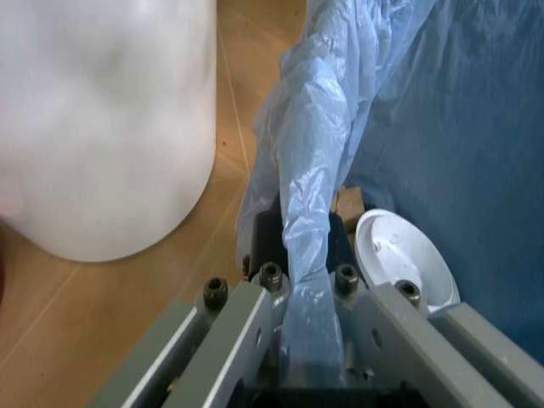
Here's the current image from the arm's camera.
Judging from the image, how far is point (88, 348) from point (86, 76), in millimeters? 294 mm
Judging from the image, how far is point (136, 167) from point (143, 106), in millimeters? 63 mm
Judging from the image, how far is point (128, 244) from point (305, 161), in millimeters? 362 mm
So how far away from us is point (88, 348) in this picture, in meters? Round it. 0.37 m
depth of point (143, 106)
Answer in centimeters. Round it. 26 cm
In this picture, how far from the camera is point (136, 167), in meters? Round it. 0.30 m
